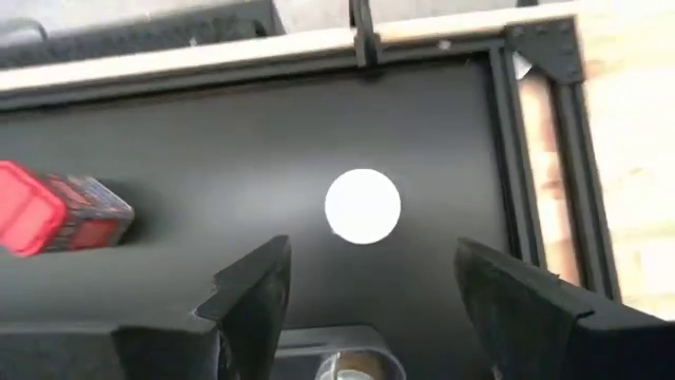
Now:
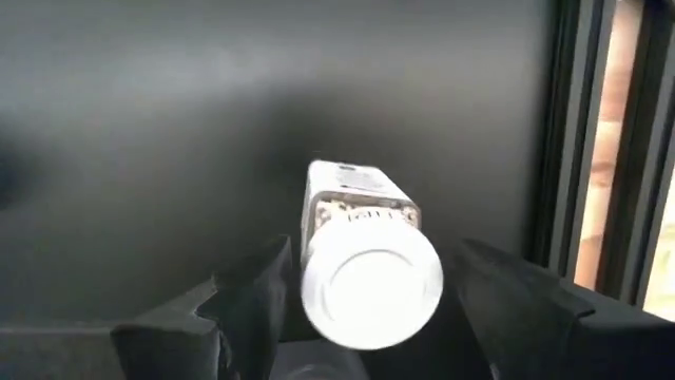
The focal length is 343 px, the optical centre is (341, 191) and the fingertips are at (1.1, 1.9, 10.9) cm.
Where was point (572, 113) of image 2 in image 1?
[510, 158]
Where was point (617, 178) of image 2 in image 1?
[567, 192]
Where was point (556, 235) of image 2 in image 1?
[523, 246]
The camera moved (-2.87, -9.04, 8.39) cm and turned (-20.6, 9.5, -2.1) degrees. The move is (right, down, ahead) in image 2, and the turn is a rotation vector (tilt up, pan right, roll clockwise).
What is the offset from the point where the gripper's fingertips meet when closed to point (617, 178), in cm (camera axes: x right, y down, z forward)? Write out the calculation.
Match in image 1: (567, 192)
Lens distortion: small
Corrected for the turn = (567, 192) rotated by (20.6, -9.5, 2.1) degrees = (505, 76)
Shift in x = 505 − 617 = -112 px
Pixels from centre = 505 − 341 = 164 px
Depth = (focal length × move right − pixels from centre × move ahead) / shift = (343 × (-2.87) − 164 × 8.39) / (-112) = (-984.41 − 1375.96) / (-112) = -2360.37 / (-112) = 21.1 cm
Right of the camera ≈ 17.3 cm
Down from the camera ≈ -0.8 cm
From the fingertips = (right, down, depth) − fingertips = (17.3, -0.8, 21.1) − (1.1, 1.9, 10.9) = (16.2, -2.7, 10.2) cm
Between the fingers? no
